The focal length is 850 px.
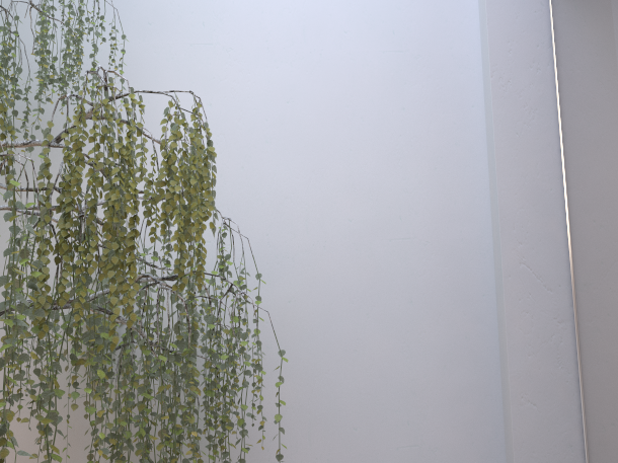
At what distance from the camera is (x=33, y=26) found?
406 centimetres

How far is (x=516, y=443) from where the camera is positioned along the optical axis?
3.20m

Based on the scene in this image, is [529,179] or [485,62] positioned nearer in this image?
[529,179]

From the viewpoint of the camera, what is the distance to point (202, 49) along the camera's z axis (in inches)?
158

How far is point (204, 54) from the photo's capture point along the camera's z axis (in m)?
4.00

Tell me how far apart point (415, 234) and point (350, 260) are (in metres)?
0.30

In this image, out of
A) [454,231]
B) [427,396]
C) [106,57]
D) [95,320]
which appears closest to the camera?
[95,320]

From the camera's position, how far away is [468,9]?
13.3 ft

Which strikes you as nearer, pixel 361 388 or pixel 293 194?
pixel 361 388

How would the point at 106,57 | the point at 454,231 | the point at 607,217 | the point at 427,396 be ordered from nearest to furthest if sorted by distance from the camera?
the point at 607,217 < the point at 427,396 < the point at 454,231 < the point at 106,57

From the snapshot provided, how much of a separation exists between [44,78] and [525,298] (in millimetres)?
1904

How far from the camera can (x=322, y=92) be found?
3.93 m

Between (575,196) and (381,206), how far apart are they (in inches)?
33.3

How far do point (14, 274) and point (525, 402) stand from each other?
1845 millimetres

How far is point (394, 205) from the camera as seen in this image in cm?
374

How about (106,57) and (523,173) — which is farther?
(106,57)

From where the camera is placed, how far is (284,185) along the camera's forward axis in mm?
3793

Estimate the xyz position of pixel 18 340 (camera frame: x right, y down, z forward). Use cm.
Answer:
(-73, 30, 257)

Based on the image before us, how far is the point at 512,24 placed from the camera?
3792 mm

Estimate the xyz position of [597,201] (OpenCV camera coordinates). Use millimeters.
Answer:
(1020, -129, 3029)

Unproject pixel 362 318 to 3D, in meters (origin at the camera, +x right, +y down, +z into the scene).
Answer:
(0.21, 0.35, 3.59)

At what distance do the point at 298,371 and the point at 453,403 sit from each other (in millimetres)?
631

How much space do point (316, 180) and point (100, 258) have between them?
1.28 meters
